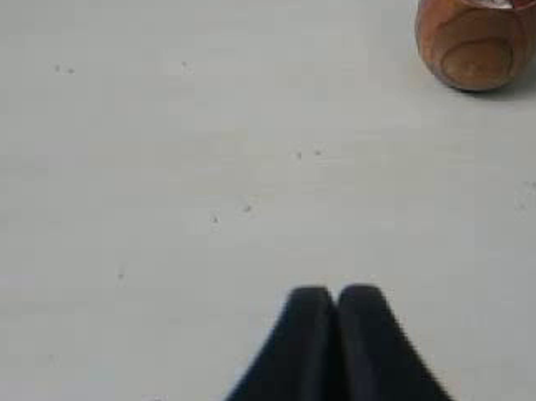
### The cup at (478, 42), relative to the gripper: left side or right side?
right

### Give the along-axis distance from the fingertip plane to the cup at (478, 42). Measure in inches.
approx. 13.6 inches

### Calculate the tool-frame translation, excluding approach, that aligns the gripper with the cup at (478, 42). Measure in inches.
right: 3.3 inches / down: 1.6 inches

